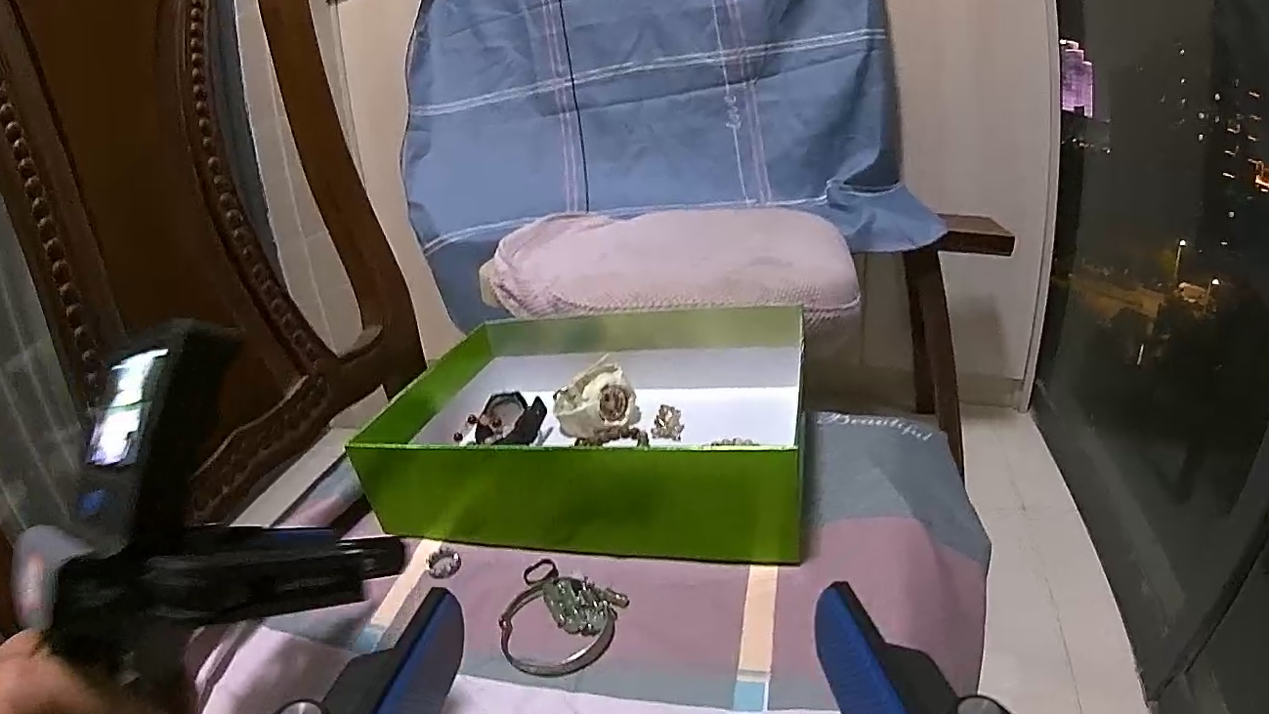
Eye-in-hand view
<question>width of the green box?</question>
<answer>Maybe 0.301 meters.</answer>
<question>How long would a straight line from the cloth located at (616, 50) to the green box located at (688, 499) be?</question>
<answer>About 0.990 meters.</answer>
